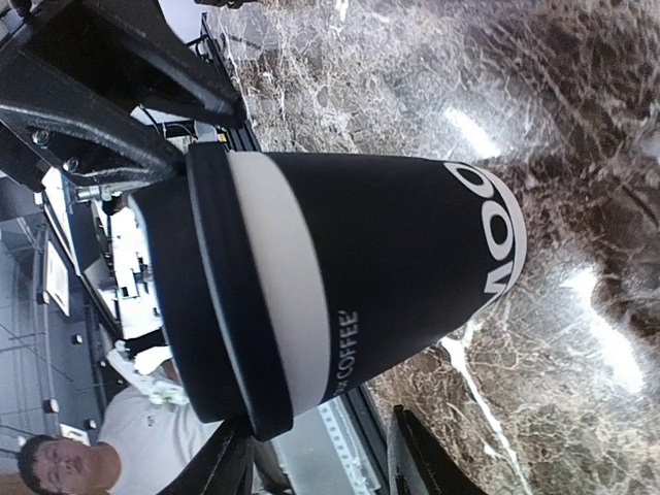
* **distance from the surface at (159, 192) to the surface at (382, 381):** 20.9 cm
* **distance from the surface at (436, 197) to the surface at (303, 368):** 5.9 cm
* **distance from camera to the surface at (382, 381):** 23.7 cm
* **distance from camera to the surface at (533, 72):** 10.0 cm
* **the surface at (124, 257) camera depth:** 336.6 cm
